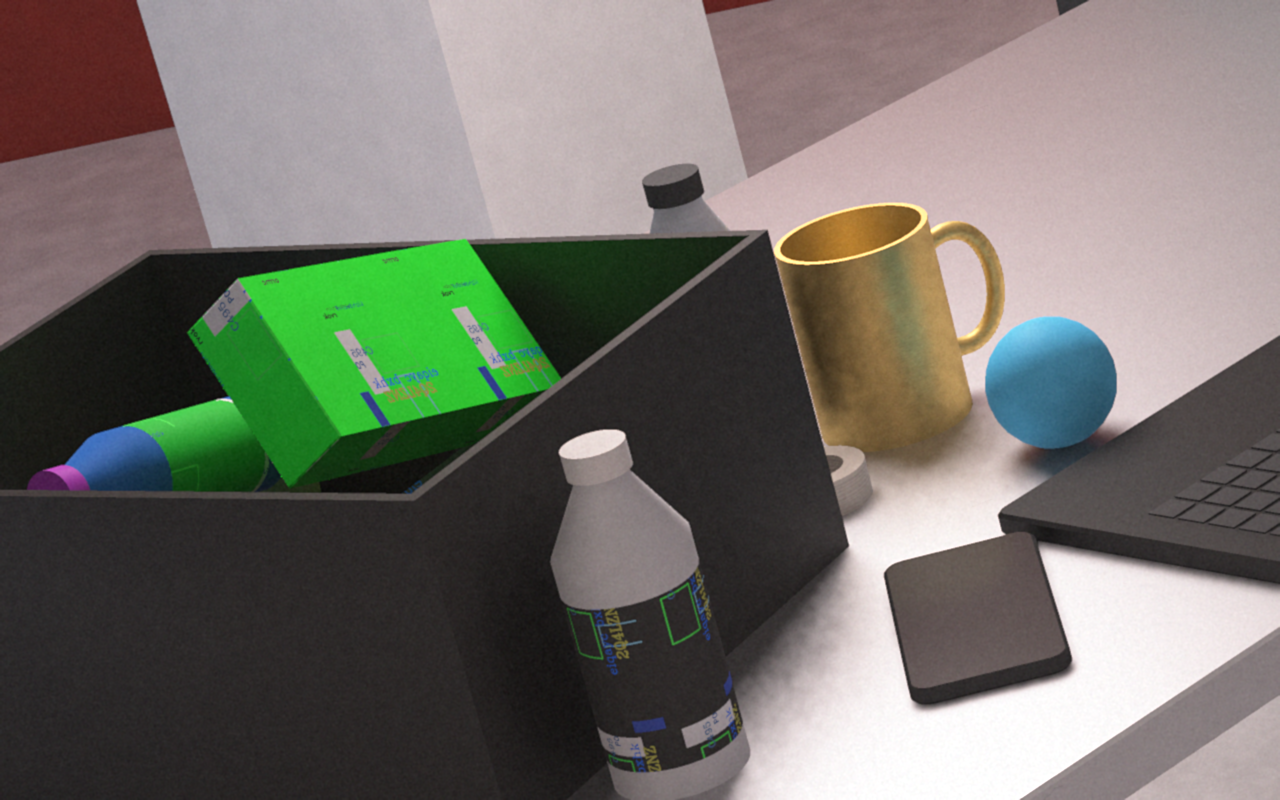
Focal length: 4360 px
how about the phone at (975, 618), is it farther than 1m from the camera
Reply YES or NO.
YES
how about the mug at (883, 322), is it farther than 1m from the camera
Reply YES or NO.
YES
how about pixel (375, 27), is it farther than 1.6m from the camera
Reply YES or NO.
YES
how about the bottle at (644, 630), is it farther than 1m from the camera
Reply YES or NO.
YES
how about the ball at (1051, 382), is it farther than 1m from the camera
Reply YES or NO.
YES
